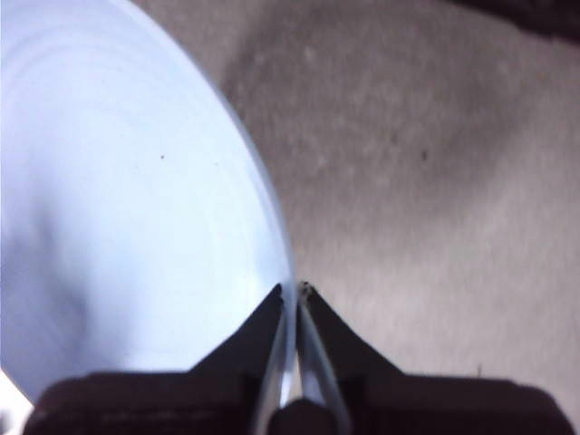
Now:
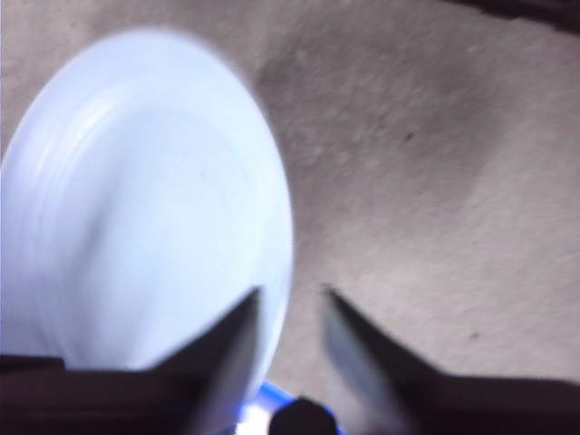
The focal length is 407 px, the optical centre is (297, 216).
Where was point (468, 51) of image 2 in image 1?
[496, 67]
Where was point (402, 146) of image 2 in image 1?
[416, 165]
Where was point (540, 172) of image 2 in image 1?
[561, 205]
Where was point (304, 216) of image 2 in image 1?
[303, 231]
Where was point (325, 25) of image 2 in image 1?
[340, 23]
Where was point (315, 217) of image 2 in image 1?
[315, 233]
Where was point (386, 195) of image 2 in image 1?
[394, 216]
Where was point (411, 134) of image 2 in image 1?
[427, 153]
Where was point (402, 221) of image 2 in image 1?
[409, 245]
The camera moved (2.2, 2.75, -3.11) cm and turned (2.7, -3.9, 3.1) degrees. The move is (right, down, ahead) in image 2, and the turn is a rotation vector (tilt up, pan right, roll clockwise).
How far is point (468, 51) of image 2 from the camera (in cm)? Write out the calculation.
Same point in image 1: (496, 67)
Lens distortion: small
Without the rotation = (496, 67) rotated by (-2.7, 3.9, -3.1) degrees = (520, 72)
Parallax in x = 520 - 468 = 52 px
Pixels from centre = 520 - 297 = 223 px
Depth = (focal length * move right - pixels from centre * move ahead) / parallax = (407 * 2.2 - 223 * (-3.11)) / 52 = (895.4 - (-693.53)) / 52 = 1588.93 / 52 = 30.6 cm
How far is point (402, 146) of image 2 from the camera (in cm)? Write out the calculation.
Same point in image 1: (416, 165)
Lens distortion: small
Without the rotation = (416, 165) rotated by (-2.7, 3.9, -3.1) degrees = (444, 176)
Parallax in x = 444 - 402 = 42 px
Pixels from centre = 444 - 297 = 147 px
Depth = (focal length * move right - pixels from centre * move ahead) / parallax = (407 * 2.2 - 147 * (-3.11)) / 42 = (895.4 - (-457.17)) / 42 = 1352.57 / 42 = 32.2 cm
